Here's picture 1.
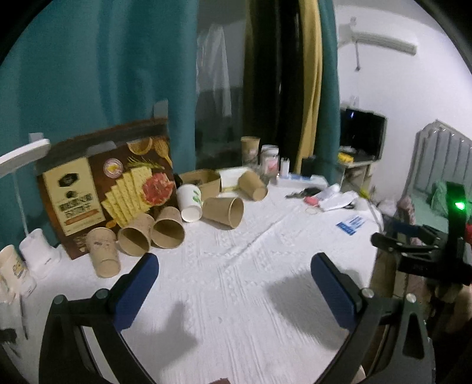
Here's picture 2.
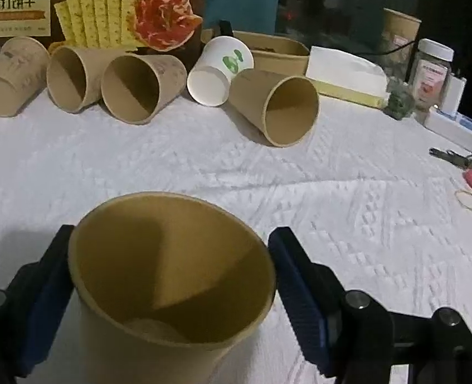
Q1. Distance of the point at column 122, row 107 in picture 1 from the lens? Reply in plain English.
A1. Around 15.2 inches.

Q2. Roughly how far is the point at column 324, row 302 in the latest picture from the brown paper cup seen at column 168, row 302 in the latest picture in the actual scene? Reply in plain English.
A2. Somewhere around 3.7 inches.

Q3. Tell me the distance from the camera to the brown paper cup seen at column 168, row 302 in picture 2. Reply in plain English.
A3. I'd say 6.1 inches.

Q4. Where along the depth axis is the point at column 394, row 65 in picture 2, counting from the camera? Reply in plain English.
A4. 20.8 inches, roughly.

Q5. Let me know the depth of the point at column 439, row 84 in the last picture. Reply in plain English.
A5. It's 18.7 inches away.

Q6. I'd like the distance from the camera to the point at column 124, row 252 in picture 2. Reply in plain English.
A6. Its depth is about 5.2 inches.

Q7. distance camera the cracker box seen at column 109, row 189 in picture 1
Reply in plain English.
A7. Looks like 12.8 inches.

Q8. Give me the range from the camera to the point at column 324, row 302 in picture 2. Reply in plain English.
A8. It's about 3.3 inches away.

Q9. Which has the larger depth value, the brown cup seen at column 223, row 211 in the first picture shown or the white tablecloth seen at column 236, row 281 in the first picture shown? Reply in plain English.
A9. The brown cup, it's more distant.

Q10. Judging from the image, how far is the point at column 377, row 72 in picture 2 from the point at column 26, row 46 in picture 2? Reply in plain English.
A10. Around 18.8 inches.

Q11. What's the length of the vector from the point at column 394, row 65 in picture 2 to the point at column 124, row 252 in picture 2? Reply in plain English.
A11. Roughly 22.3 inches.

